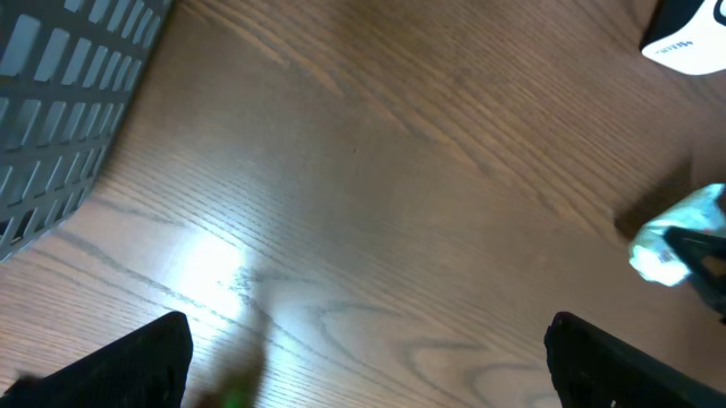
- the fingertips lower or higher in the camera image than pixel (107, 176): lower
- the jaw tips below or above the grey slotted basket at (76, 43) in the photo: below
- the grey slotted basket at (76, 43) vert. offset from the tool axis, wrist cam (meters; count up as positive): +0.064
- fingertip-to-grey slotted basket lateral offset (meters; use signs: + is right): -0.151
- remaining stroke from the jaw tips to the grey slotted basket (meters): 0.137
